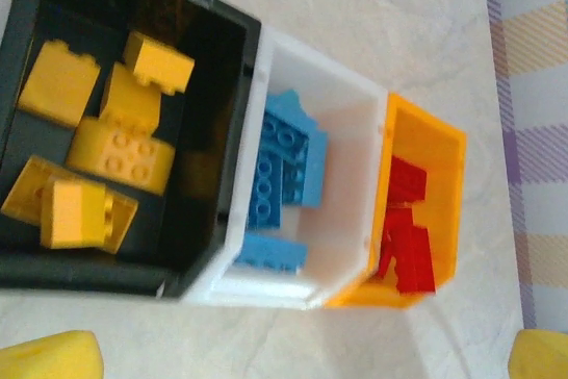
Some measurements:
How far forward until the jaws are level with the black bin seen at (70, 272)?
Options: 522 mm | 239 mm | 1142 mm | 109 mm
109 mm
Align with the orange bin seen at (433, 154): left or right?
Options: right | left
right
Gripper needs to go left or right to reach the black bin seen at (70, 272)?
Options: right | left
left
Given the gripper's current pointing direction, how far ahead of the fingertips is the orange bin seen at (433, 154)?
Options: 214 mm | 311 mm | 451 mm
311 mm
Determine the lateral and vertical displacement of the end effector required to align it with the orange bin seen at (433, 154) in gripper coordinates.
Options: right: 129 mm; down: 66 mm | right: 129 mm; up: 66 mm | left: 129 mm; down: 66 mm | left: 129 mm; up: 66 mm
right: 129 mm; down: 66 mm
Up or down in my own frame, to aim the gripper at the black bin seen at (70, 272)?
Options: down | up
down
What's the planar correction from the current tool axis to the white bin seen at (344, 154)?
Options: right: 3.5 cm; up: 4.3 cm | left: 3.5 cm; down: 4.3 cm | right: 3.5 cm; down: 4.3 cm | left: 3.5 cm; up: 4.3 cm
right: 3.5 cm; down: 4.3 cm
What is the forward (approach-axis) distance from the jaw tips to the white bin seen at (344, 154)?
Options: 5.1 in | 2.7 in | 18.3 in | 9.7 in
9.7 in
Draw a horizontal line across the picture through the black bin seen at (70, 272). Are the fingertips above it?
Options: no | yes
no
